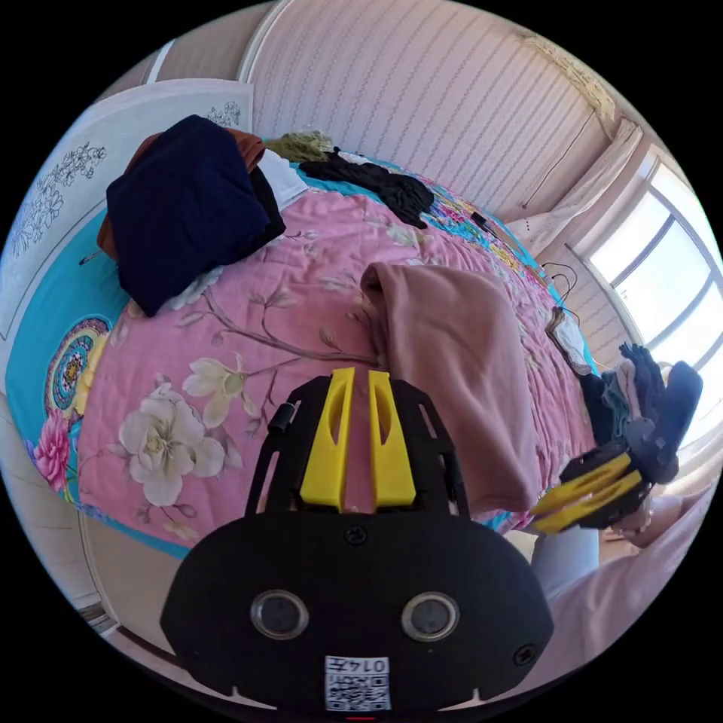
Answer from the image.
Pixel (280,359) lies at roughly 21.8cm from the camera.
Seen from the camera, pixel (535,358) lies at a depth of 44.6cm.
For pixel (535,242) versus pixel (203,428), the deeper object is pixel (535,242).
